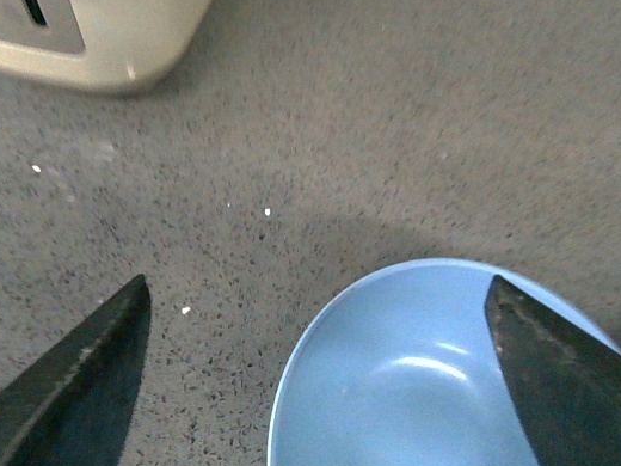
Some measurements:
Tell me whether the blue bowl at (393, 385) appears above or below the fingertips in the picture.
Below
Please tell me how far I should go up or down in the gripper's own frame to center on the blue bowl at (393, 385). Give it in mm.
Down by 101mm
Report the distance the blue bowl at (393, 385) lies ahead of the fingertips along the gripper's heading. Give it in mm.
55mm
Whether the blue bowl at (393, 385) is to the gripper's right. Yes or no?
Yes
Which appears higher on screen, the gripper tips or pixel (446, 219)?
Pixel (446, 219)
